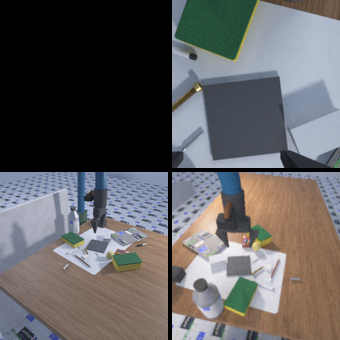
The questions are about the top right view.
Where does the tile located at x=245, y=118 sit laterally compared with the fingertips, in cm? right by 1.0 cm
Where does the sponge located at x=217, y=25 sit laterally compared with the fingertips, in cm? left by 2.2 cm
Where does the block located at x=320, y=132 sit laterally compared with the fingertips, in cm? right by 9.8 cm
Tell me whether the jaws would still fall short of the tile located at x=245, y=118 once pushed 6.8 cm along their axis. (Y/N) Y
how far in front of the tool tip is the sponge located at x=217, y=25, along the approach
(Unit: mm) 70 mm
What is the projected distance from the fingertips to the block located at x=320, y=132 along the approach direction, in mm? 77 mm
